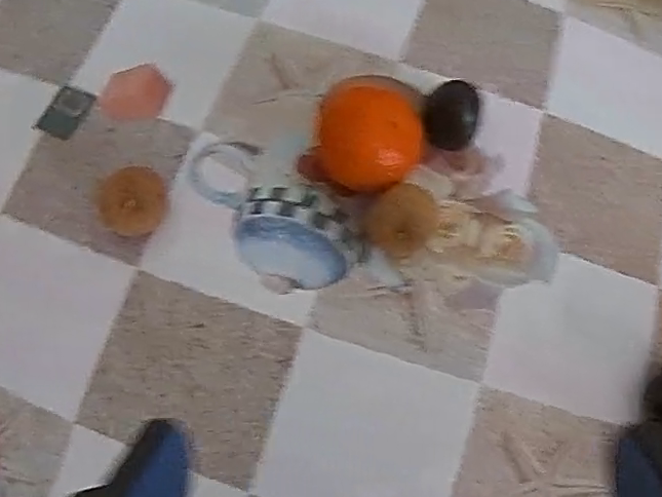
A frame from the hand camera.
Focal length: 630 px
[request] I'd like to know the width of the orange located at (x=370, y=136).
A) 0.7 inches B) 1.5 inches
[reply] B
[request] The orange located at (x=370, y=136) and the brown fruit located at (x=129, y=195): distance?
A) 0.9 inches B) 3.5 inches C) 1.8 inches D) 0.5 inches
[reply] B
